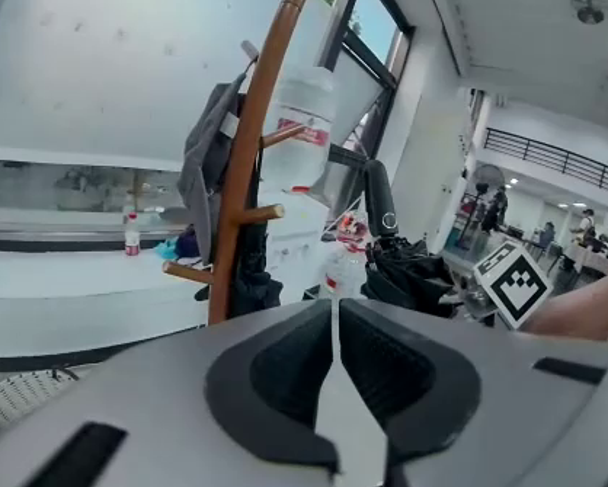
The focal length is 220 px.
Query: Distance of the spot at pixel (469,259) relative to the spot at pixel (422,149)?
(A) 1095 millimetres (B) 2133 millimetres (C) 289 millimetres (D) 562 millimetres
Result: B
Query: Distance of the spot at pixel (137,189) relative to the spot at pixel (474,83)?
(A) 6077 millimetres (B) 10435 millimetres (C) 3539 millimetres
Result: C
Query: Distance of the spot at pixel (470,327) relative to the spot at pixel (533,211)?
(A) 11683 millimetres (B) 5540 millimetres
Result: B
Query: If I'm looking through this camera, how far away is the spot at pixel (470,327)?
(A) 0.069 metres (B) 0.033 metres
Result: A
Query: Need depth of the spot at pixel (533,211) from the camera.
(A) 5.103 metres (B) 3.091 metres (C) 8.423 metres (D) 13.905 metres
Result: B
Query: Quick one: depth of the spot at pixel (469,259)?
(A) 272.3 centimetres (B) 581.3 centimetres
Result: A
